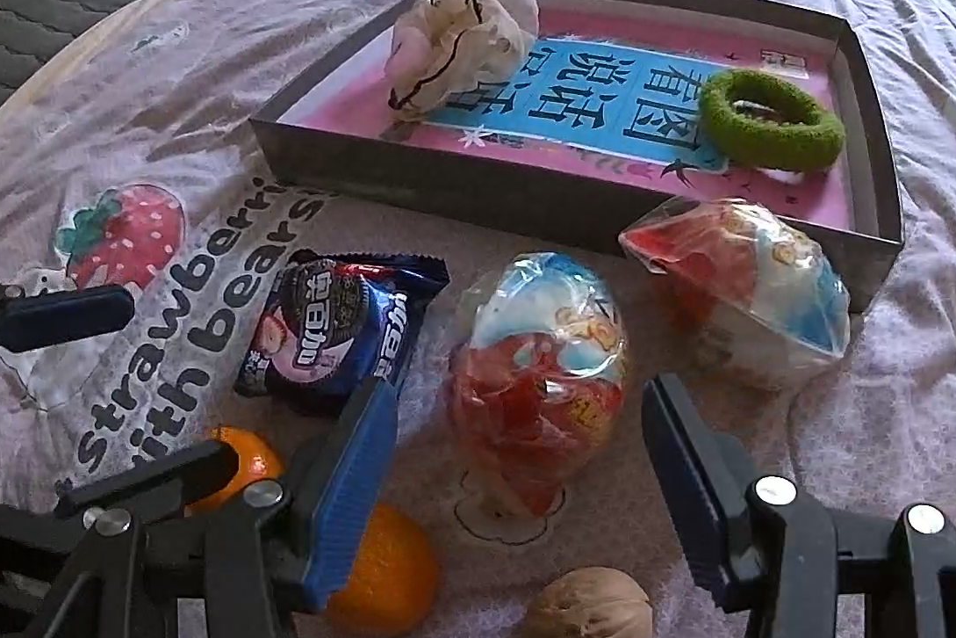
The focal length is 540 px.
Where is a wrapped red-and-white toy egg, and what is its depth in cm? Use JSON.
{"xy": [538, 394], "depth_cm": 12.3}
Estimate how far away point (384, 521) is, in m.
0.130
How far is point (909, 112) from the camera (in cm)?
26.9
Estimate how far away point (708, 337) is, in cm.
14.8
